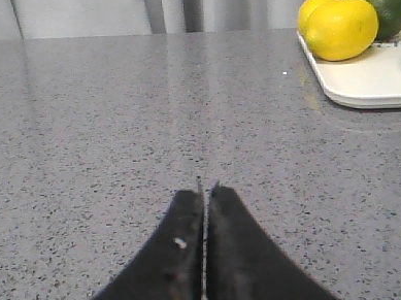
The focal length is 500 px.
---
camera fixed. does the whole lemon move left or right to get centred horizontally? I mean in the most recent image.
Left
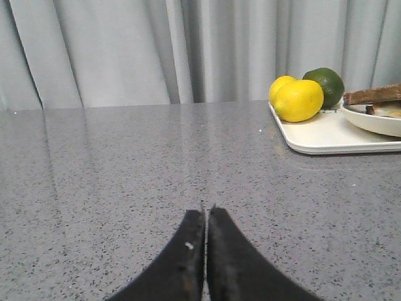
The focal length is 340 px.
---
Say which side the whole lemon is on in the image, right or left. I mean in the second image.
Right
